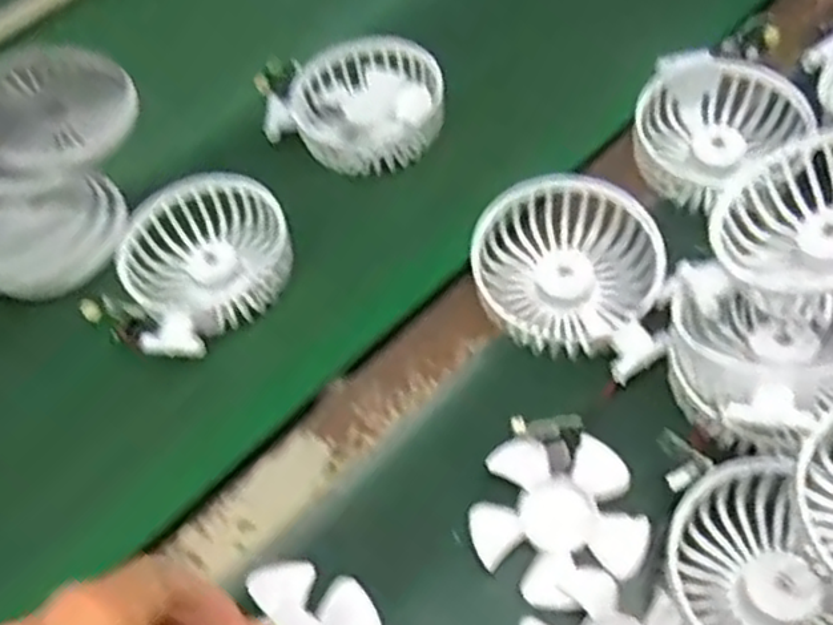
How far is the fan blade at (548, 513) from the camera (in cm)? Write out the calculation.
Edge pixels: (586, 433), (586, 613)
Physical span ≈ 7.6 cm
Apparent span = 613 − 433 = 180 px
Focal length ≈ 890 px
Distance from the camera = focal length × physical span / apparent span = 890 × 7.6 / 180 = 37.6 cm
